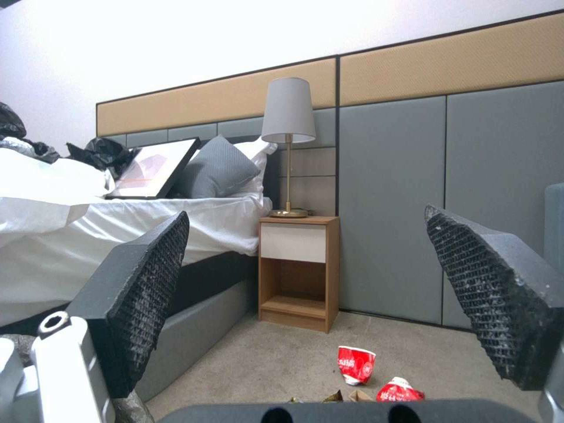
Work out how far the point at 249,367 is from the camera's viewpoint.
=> The distance between the lens and the point at 249,367 is 113 centimeters.
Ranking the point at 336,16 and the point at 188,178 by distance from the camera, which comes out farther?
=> In this photo, of the point at 336,16 and the point at 188,178, the more distant one is the point at 336,16.
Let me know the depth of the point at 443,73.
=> Judging by eye, the point at 443,73 is 141 centimeters from the camera.
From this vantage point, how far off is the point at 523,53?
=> From where the picture was taken, the point at 523,53 is about 128 centimeters away.
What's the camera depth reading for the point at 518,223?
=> The point at 518,223 is at a depth of 129 centimeters.
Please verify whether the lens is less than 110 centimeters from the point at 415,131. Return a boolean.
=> false
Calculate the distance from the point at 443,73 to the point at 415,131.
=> Between the point at 443,73 and the point at 415,131, the distance is 24 centimeters.
